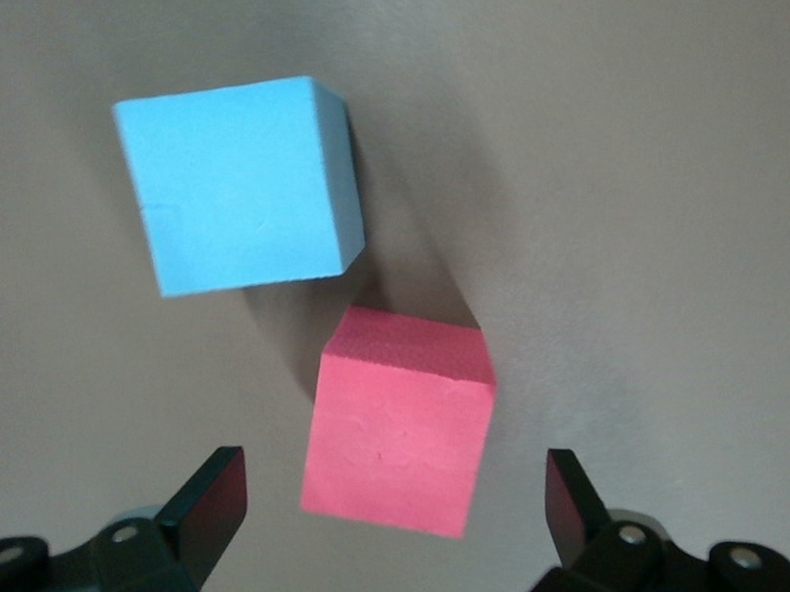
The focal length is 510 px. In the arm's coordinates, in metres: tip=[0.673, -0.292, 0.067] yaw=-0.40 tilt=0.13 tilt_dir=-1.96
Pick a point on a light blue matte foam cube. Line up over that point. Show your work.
Light blue matte foam cube: pixel (242, 168)
Spot straight below the gripper: (397, 457)
Error right in the picture ≈ -0.043 m
Error up in the picture ≈ 0.098 m
Picture right, in the arm's axes = (cos(yaw), sin(yaw)) = (cos(-0.40), sin(-0.40)) = (0.921, -0.389)
Picture up, in the arm's axes = (-sin(yaw), cos(yaw)) = (0.389, 0.921)
Move = error right * picture right + error up * picture up = -0.043 * (0.921, -0.389) + 0.098 * (0.389, 0.921) = (-0.001, 0.107) m
New position = tip + move = (0.673, -0.292) + (-0.001, 0.107) = (0.672, -0.185) m
Length of the move = sqrt((-0.001)^2 + 0.107^2) = 0.107 m
Already lined up (within 0.02 m)? 0.107 >= 0.02, so no
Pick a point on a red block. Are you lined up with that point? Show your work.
Red block: pixel (406, 384)
Spot straight below the gripper: (397, 457)
Error right in the picture ≈ 0.005 m
Error up in the picture ≈ 0.027 m
Picture right, in the arm's axes = (cos(yaw), sin(yaw)) = (cos(-0.40), sin(-0.40)) = (0.921, -0.389)
Picture up, in the arm's axes = (-sin(yaw), cos(yaw)) = (0.389, 0.921)
Move = error right * picture right + error up * picture up = 0.005 * (0.921, -0.389) + 0.027 * (0.389, 0.921) = (0.015, 0.023) m
New position = tip + move = (0.673, -0.292) + (0.015, 0.023) = (0.688, -0.269) m
Length of the move = sqrt(0.015^2 + 0.023^2) = 0.027 m
Lined up (within 0.02 m)? 0.027 >= 0.02, so no
